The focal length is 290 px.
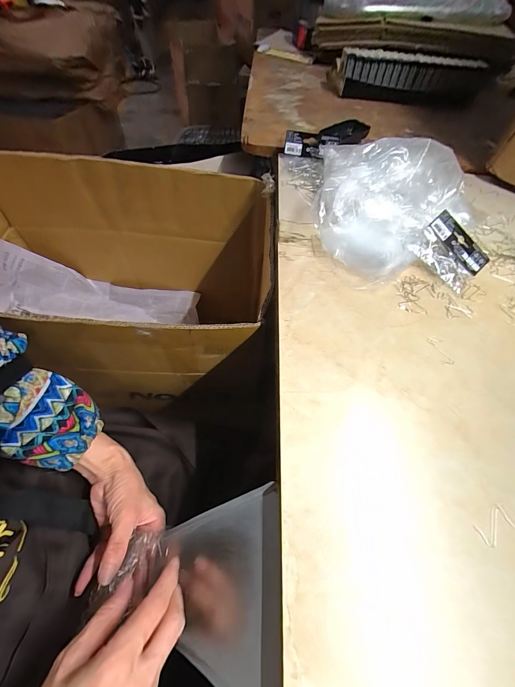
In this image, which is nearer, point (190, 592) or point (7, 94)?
point (190, 592)

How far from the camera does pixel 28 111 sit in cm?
111.5

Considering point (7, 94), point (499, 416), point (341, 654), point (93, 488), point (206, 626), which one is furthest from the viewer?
point (7, 94)

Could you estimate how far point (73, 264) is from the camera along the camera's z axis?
75.0 cm

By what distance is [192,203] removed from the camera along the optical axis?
609 mm

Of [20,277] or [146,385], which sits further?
[20,277]

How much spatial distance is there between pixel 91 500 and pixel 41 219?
61.9cm

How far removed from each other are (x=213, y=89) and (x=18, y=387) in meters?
1.902

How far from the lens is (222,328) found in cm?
38.3

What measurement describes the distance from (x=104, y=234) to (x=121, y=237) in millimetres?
39

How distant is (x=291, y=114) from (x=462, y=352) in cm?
62.1

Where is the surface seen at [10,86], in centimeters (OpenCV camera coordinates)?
(-90.3, -94.0, 105.9)

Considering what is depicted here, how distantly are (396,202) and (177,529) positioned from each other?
1.659 feet

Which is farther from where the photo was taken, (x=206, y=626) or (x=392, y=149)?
(x=392, y=149)

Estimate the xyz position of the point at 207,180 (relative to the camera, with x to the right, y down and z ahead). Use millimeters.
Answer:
(-96, -314, 557)

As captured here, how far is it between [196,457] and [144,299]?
0.546m

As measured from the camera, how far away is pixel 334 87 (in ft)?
2.281

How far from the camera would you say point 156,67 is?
203.4 cm

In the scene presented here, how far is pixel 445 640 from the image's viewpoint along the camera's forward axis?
0.206m

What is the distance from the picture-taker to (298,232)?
0.442 metres

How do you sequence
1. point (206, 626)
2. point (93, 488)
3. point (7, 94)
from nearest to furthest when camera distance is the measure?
point (206, 626) → point (93, 488) → point (7, 94)

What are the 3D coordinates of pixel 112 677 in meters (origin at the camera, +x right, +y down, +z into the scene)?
(-0.092, 0.213, 0.185)

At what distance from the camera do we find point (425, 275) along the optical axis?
406mm
